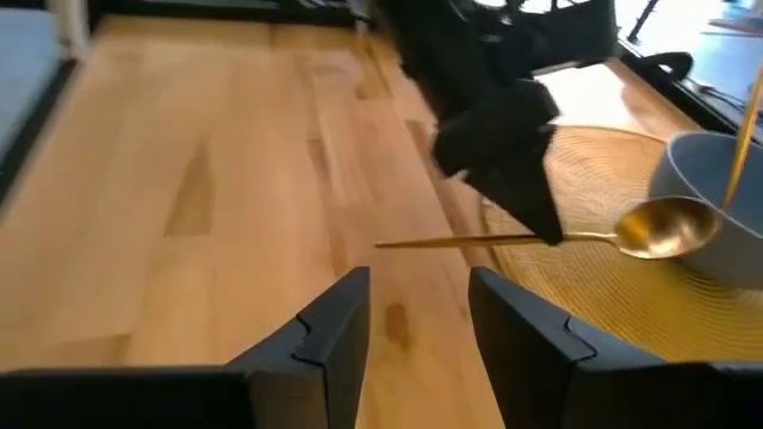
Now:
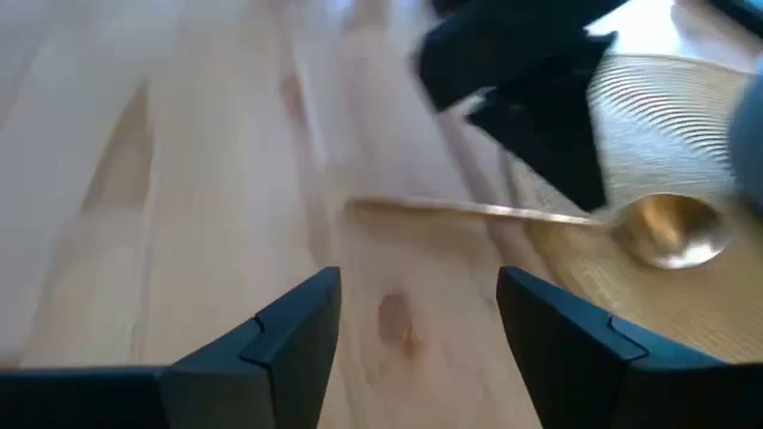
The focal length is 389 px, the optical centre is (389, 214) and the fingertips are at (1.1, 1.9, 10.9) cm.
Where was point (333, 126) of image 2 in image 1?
[349, 177]
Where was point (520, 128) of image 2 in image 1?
[499, 186]
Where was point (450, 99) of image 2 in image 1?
[454, 170]
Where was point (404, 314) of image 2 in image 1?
[402, 319]
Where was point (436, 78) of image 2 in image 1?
[445, 157]
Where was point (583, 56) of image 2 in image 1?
[537, 141]
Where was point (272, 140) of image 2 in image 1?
[303, 186]
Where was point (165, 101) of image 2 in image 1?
[221, 152]
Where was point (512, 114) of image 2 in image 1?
[494, 178]
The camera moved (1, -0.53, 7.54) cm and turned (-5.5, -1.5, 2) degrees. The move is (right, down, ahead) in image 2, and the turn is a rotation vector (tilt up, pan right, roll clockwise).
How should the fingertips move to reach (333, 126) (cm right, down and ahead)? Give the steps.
Same point in image 1: (349, 177)
Lens distortion: small
Corrected for the turn = (349, 177) rotated by (5.5, 1.5, -2) degrees = (357, 140)
Shift in x = 357 - 333 = 24 px
Pixels from centre = 357 - 389 = -32 px
Depth = (focal length * move right - pixels from centre * move ahead) / shift = (389 * 1 - (-32) * 7.54) / 24 = (389 - (-241.28)) / 24 = 630.28 / 24 = 26.3 cm
Right of the camera = (x - centre x) * depth / focal length = (333 - 389) * 26.3 / 389 = -3.8 cm
Down from the camera = (y - centre y) * depth / focal length = (126 - 214) * 26.3 / 389 = -5.9 cm
From the fingertips = (right, down, depth) - fingertips = (-3.8, -5.9, 26.3) - (1.1, 1.9, 10.9) = (-4.9, -7.8, 15.4) cm
Would closing now pinch that exact spot? no
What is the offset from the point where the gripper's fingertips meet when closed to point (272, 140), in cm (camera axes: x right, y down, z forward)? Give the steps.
Same point in image 1: (303, 186)
Lens distortion: small
Corrected for the turn = (303, 186) rotated by (5.5, 1.5, -2) degrees = (311, 151)
Shift in x = 311 - 272 = 39 px
Pixels from centre = 311 - 389 = -78 px
Depth = (focal length * move right - pixels from centre * move ahead) / shift = (389 * 1 - (-78) * 7.54) / 39 = (389 - (-588.12)) / 39 = 977.12 / 39 = 25.1 cm
Right of the camera = (x - centre x) * depth / focal length = (272 - 389) * 25.1 / 389 = -7.5 cm
Down from the camera = (y - centre y) * depth / focal length = (140 - 214) * 25.1 / 389 = -4.8 cm
From the fingertips = (right, down, depth) - fingertips = (-7.5, -4.8, 25.1) - (1.1, 1.9, 10.9) = (-8.6, -6.7, 14.2) cm
Would closing now pinch that exact spot? no
